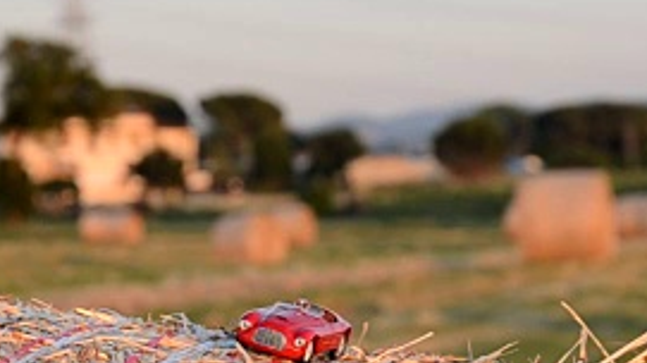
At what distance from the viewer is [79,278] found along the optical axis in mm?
29830

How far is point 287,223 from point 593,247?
1276 centimetres

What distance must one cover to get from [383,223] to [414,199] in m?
16.6

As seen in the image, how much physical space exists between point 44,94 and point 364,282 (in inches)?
1805

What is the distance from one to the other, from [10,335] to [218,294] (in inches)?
911

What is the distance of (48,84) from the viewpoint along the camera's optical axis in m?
73.7

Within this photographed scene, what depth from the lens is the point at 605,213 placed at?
3460 centimetres

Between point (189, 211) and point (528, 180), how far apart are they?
38.5 meters

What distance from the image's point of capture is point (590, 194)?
3473 centimetres

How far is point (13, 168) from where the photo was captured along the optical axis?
6008 cm

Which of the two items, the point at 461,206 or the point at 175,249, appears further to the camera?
the point at 461,206

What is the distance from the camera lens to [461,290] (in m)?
27.6

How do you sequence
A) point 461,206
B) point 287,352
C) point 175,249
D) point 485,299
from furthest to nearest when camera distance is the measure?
point 461,206
point 175,249
point 485,299
point 287,352

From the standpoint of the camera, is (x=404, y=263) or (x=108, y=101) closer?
(x=404, y=263)

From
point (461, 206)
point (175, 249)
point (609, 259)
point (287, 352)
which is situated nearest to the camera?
point (287, 352)

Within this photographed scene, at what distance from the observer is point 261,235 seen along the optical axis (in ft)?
125

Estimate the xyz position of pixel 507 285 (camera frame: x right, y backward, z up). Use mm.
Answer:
(3173, -28455, -1793)

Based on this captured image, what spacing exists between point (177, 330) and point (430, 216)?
65.8 m

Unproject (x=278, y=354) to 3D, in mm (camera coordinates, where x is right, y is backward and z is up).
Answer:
(-105, -3821, -402)

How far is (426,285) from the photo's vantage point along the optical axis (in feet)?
94.7

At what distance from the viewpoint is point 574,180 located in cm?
3486

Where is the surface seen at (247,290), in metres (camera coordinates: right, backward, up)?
(-1.29, -27.88, -1.84)

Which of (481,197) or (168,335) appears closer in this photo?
(168,335)
